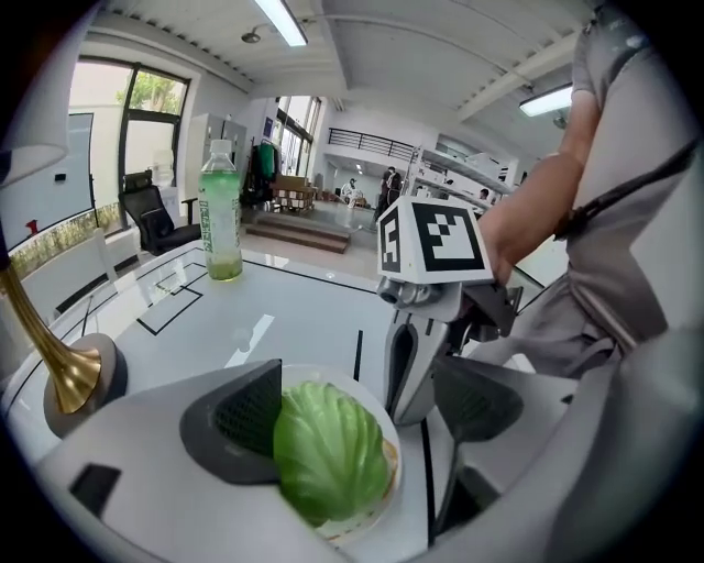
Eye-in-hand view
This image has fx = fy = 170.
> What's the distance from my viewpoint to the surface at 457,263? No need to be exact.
0.1 metres
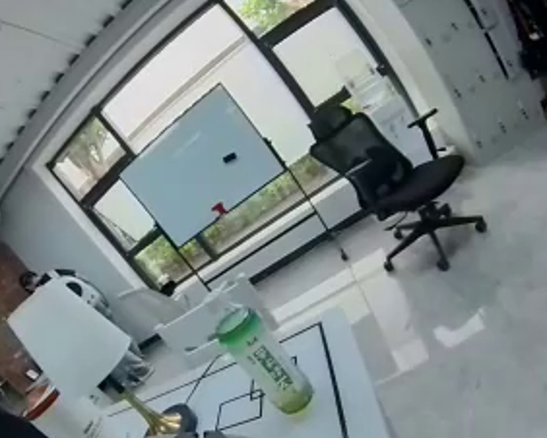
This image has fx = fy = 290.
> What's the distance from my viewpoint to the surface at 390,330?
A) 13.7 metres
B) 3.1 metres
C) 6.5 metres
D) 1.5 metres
D) 1.5 metres
